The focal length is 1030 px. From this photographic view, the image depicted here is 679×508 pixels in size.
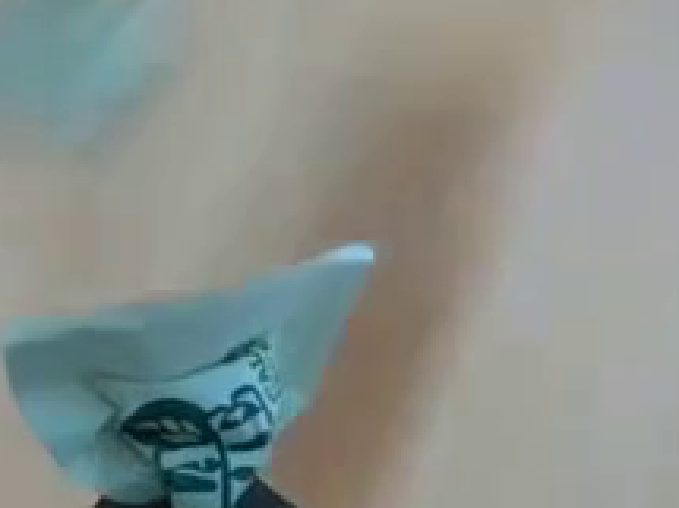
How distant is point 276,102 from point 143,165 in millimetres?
24

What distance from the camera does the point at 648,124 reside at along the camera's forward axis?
0.619 ft

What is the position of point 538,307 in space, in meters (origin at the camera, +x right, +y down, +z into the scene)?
(0.032, 0.009, 0.184)

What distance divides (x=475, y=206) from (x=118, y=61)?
6.4 cm

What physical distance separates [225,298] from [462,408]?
75mm

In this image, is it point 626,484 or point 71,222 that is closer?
point 71,222

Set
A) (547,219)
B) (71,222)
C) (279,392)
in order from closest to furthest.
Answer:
(279,392) → (71,222) → (547,219)

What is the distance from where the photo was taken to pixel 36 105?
0.161m

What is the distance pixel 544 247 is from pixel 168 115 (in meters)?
0.067

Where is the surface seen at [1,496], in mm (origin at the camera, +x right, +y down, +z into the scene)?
(-55, 40, 160)

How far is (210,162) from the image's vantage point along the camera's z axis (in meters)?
0.169

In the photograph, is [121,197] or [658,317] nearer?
[121,197]

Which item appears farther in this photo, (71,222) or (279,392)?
(71,222)

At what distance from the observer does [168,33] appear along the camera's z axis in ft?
0.545

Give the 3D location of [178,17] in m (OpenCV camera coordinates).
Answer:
(-0.026, -0.038, 0.167)

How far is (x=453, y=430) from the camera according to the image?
0.593ft

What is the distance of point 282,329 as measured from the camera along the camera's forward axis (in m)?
0.118

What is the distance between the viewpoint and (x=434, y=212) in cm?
17.9

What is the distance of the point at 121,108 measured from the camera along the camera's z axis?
6.47 inches

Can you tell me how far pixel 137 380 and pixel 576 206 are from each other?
3.75 inches

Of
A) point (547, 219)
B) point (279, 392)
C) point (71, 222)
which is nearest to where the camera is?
point (279, 392)

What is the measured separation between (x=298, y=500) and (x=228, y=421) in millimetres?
64

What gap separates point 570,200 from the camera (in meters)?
0.185
